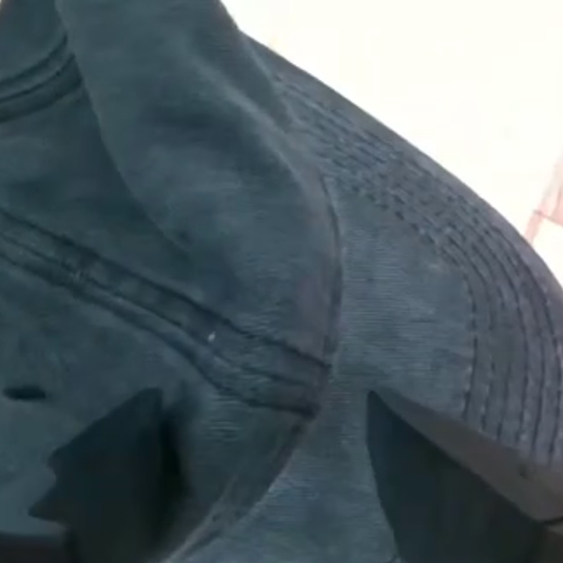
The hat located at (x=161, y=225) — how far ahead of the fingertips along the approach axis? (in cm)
1.8 centimeters
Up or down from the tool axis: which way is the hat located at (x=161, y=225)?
up
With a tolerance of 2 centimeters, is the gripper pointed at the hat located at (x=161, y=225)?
no
